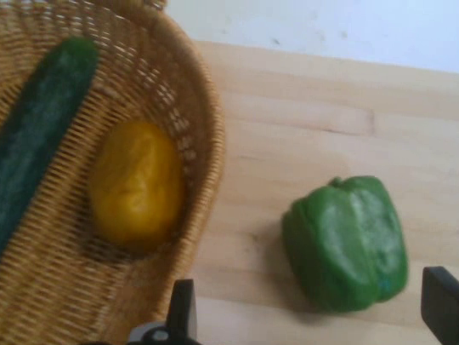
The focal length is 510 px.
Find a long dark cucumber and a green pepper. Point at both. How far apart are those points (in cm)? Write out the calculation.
Long dark cucumber: at (15, 170), depth ≈ 33.7 cm
Green pepper: at (347, 243), depth ≈ 31.8 cm
Offset in the image plane ≈ 21.6 cm
Depth offset = 33.7 − 31.8 = 1.9 cm
Total distance = √(offset in the image plane² + depth offset²) = √(21.6² + 1.9²) = 21.7 cm
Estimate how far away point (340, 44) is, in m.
0.457
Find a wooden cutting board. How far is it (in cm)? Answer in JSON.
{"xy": [323, 111], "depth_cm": 41.6}
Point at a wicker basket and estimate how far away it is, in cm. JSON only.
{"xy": [207, 128], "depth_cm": 32.7}
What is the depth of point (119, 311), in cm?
34.5
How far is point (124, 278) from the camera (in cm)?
35.3
